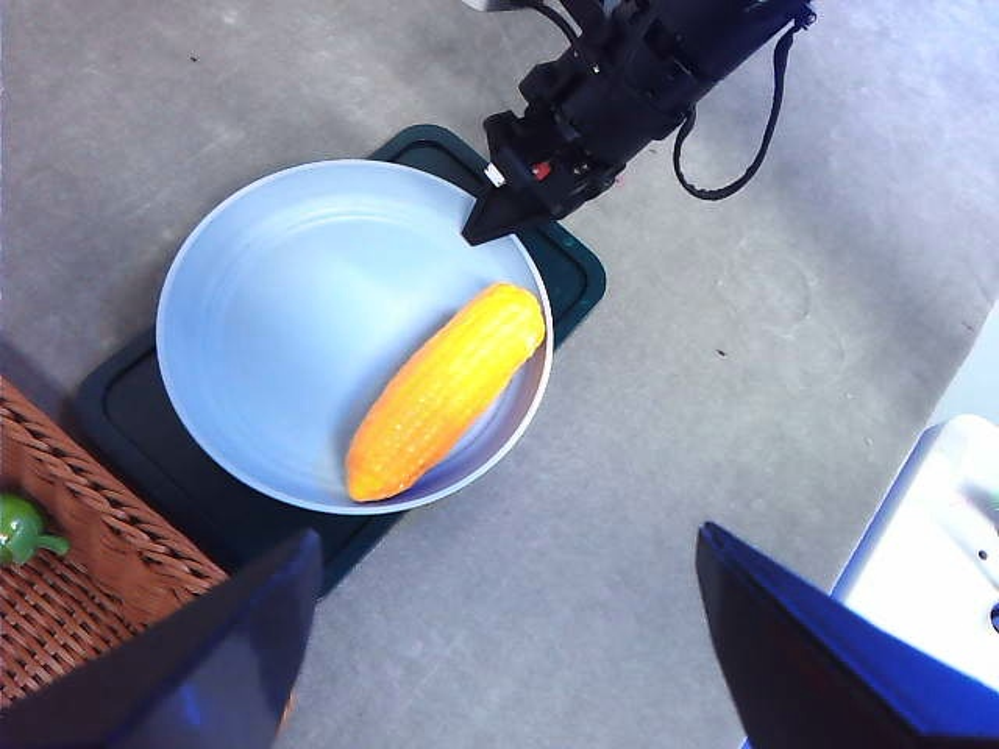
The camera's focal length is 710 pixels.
1. Toward which side edge of the image should the light-blue plate near (309, 284) be moved to line up with the gripper?
right
2. Is the robot hand farther left than the corn? (Y/N)
N
3. relative to the brown wicker basket near (130, 570), is the corn left or right in the picture?
right
4. The black tray near (122, 406) is fixed in place; which horizontal direction should the corn be shifted to reach it?
left
5. To get the light-blue plate near (309, 284) to the brown wicker basket near (130, 570), which way does it have to go in the frame: down or up?
down
